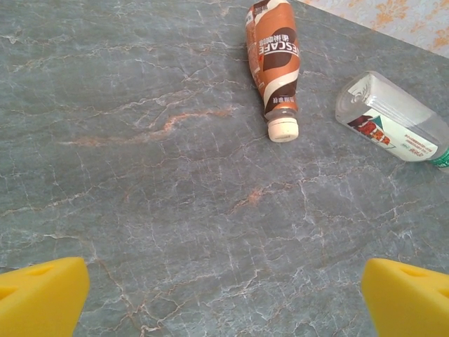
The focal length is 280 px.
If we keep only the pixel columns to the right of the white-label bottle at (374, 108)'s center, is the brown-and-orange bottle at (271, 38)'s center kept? no
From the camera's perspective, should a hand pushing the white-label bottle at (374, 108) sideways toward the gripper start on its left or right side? right
